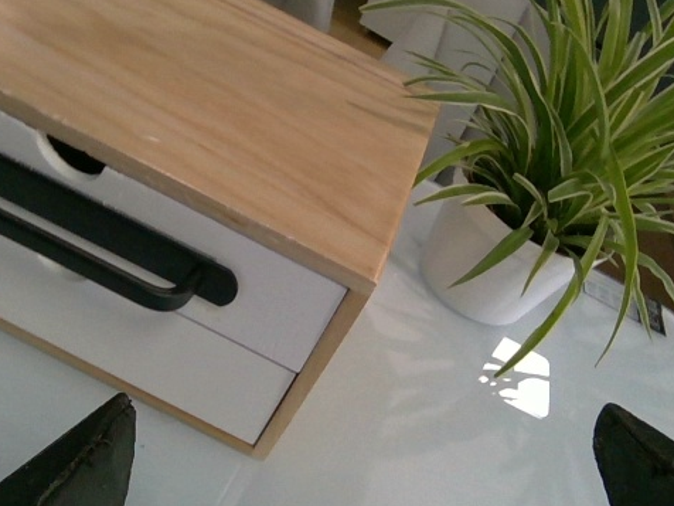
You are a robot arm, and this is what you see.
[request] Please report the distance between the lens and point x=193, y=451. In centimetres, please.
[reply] 39.9
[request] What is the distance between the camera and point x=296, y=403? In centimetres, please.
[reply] 35.3
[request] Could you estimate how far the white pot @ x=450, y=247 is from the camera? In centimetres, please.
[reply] 58.8
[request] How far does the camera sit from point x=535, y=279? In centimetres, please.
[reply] 54.1
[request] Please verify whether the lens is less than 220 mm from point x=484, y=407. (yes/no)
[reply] no
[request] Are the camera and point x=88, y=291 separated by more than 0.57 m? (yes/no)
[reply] no
